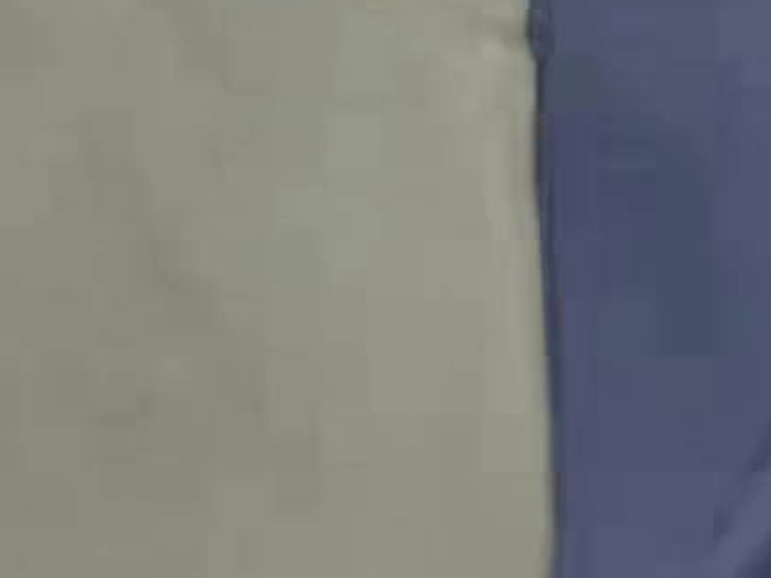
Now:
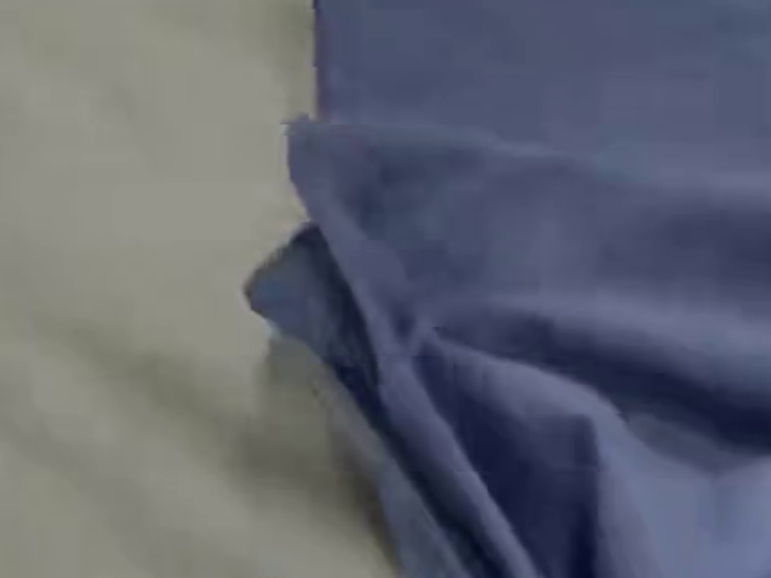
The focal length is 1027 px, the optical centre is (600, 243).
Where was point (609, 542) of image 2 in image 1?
[725, 93]
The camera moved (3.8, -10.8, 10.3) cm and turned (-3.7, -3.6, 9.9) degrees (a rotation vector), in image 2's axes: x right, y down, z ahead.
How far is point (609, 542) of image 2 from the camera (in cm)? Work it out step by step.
Same point in image 1: (725, 93)
Lens distortion: too large to triangulate
Estimated depth ≈ 15.3 cm
